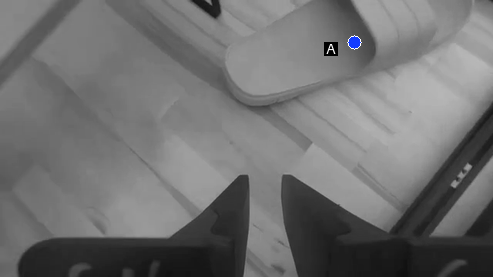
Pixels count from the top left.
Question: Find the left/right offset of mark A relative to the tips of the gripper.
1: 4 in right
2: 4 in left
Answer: 1

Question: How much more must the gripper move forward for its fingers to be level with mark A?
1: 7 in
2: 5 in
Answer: 1

